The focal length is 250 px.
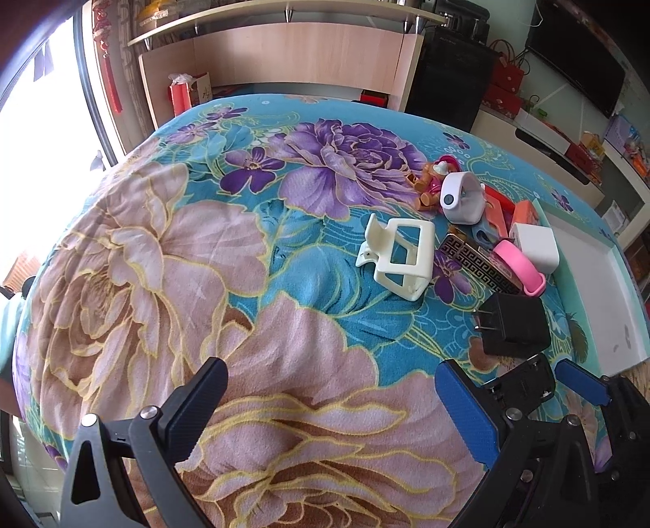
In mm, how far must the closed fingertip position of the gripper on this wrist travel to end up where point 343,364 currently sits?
14

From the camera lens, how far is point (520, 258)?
15.0 cm

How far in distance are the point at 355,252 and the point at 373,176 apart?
0.350 ft

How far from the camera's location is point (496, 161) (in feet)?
0.99

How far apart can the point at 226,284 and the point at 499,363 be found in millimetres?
199

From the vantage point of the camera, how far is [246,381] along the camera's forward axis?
127mm

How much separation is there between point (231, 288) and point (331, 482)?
5.19 inches

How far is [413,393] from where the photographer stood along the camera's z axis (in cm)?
12.9

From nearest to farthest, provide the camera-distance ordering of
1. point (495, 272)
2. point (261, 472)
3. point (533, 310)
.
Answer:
point (261, 472) < point (533, 310) < point (495, 272)

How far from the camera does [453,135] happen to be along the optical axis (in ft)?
1.04

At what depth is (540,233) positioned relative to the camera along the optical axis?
0.530 ft

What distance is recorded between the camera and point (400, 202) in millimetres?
219

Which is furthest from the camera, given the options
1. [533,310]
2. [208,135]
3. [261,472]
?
[208,135]

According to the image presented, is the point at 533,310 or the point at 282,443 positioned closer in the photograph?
the point at 282,443

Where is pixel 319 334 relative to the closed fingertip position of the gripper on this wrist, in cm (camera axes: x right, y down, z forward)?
(-0.6, -0.6, 1.4)

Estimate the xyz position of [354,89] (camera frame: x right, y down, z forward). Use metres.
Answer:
(0.146, -1.191, 1.153)

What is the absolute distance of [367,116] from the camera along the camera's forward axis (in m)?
0.32

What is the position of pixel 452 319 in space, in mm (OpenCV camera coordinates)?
(85, 22, 156)

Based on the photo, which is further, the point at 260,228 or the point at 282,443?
the point at 260,228

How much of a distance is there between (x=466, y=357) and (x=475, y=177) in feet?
0.55

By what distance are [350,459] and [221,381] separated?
0.08 meters

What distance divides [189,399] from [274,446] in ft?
0.20

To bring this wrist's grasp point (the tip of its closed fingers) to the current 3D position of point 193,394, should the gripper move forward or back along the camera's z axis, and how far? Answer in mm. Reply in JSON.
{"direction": "back", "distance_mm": 53}

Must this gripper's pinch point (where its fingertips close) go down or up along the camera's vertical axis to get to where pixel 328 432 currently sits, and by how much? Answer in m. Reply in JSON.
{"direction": "down", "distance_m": 0.044}

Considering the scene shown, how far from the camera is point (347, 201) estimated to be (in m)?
0.21

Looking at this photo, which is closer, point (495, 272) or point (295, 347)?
point (295, 347)

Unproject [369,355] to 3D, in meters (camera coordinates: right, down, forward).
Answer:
(0.023, 0.040, 0.140)
